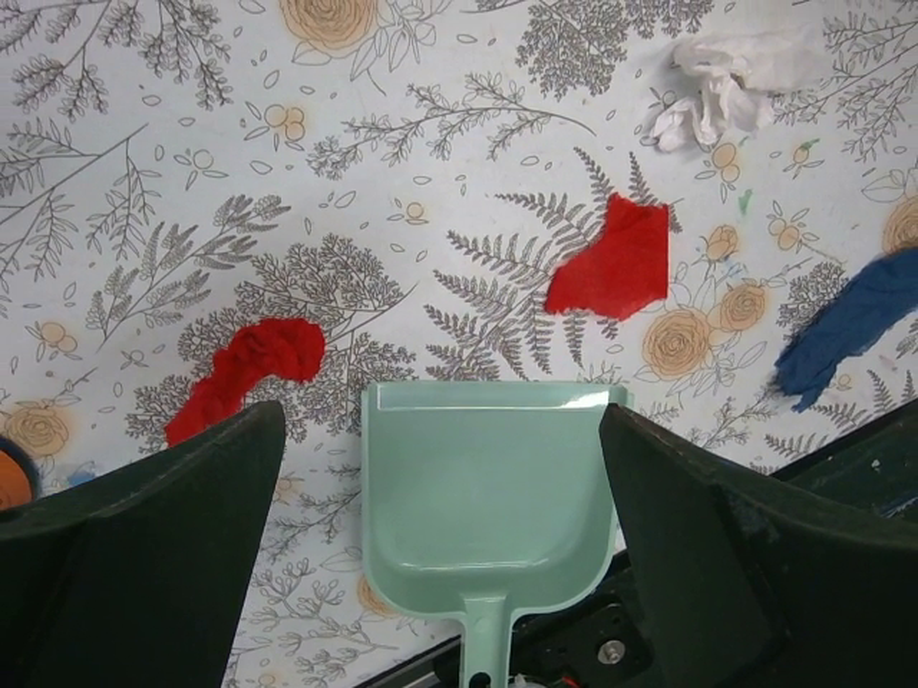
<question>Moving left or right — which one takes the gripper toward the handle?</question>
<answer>Right</answer>
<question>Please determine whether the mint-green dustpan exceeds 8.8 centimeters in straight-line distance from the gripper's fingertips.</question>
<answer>Yes</answer>
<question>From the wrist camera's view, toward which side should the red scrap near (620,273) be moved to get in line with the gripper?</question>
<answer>Left</answer>
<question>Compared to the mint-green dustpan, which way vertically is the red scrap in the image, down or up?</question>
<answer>Up</answer>
